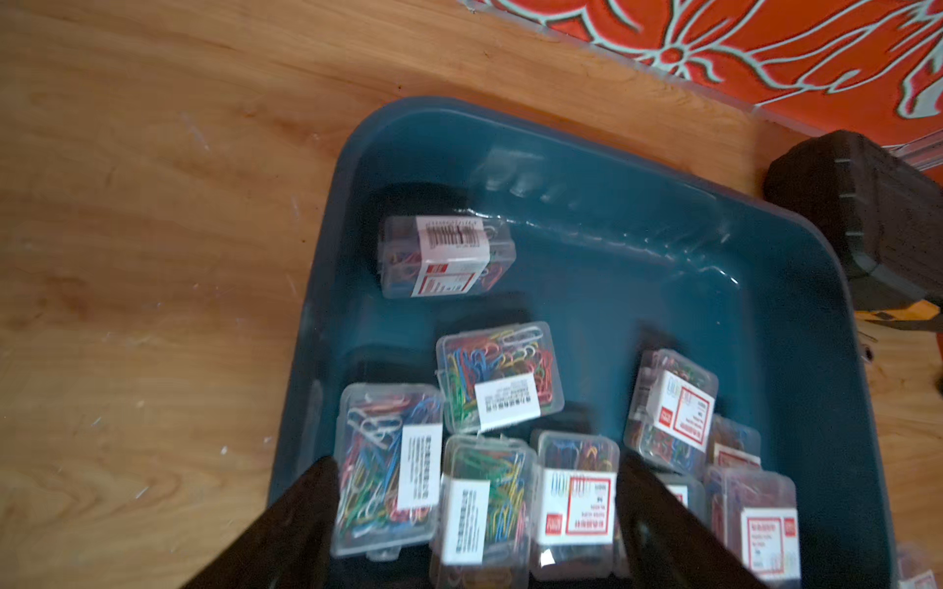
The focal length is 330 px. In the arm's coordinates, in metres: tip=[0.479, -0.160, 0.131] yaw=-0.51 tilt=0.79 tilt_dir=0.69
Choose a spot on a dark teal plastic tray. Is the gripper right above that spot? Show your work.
Dark teal plastic tray: pixel (656, 260)
Going straight down, the gripper lands at: (423, 431)
Offset right in the image ~ 0.192 m
Offset up in the image ~ 0.111 m
Image right, in the arm's axes = (cos(yaw), sin(yaw)) = (cos(-0.51), sin(-0.51)) = (0.873, -0.488)
Image up, in the arm's axes = (-sin(yaw), cos(yaw)) = (0.488, 0.873)
Move = offset right * image right + offset up * image up = 0.192 * (0.873, -0.488) + 0.111 * (0.488, 0.873) = (0.222, 0.003) m
Target = tip + move = (0.479, -0.160) + (0.222, 0.003) = (0.701, -0.157) m
Length of the move = sqrt(0.222**2 + 0.003**2) = 0.222 m
Lined up (within 0.02 m)? 0.222 >= 0.02, so no
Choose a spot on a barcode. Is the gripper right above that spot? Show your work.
Barcode: pixel (457, 234)
Going straight down, the gripper lands at: (423, 431)
Offset right in the image ~ 0.009 m
Offset up in the image ~ 0.092 m
Image right, in the arm's axes = (cos(yaw), sin(yaw)) = (cos(-0.51), sin(-0.51)) = (0.873, -0.488)
Image up, in the arm's axes = (-sin(yaw), cos(yaw)) = (0.488, 0.873)
Move = offset right * image right + offset up * image up = 0.009 * (0.873, -0.488) + 0.092 * (0.488, 0.873) = (0.053, 0.076) m
Target = tip + move = (0.479, -0.160) + (0.053, 0.076) = (0.532, -0.084) m
Length of the move = sqrt(0.053**2 + 0.076**2) = 0.093 m
Lined up (within 0.02 m)? 0.093 >= 0.02, so no
